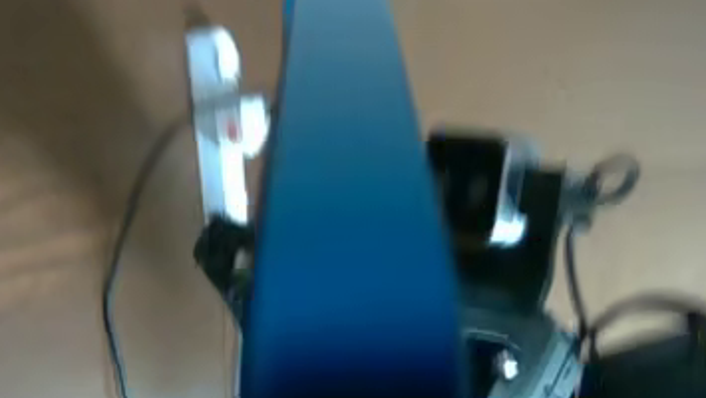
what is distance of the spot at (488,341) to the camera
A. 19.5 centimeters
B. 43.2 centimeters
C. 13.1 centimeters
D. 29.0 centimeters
A. 19.5 centimeters
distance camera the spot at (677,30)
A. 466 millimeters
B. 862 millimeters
B. 862 millimeters
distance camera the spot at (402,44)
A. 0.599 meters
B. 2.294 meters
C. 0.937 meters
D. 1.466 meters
C. 0.937 meters
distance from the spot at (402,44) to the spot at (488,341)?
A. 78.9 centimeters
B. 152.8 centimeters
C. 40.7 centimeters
A. 78.9 centimeters
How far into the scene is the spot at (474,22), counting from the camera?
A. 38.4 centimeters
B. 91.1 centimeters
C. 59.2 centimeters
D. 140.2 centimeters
B. 91.1 centimeters
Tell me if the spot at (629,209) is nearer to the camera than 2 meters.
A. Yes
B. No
A. Yes
